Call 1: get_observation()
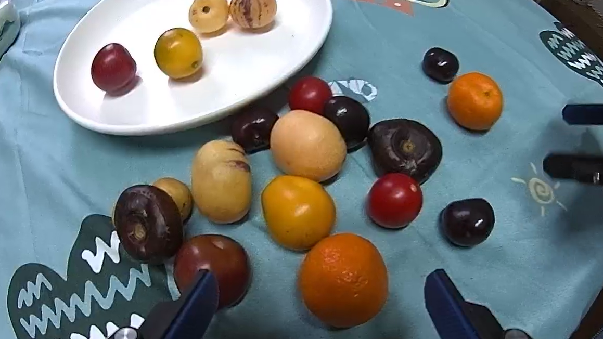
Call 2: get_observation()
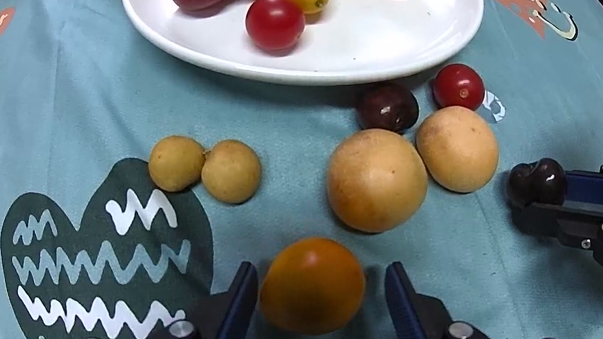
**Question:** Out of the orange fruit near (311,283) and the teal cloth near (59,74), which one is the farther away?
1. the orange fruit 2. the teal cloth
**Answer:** 2

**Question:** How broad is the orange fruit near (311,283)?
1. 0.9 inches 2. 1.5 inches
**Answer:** 2

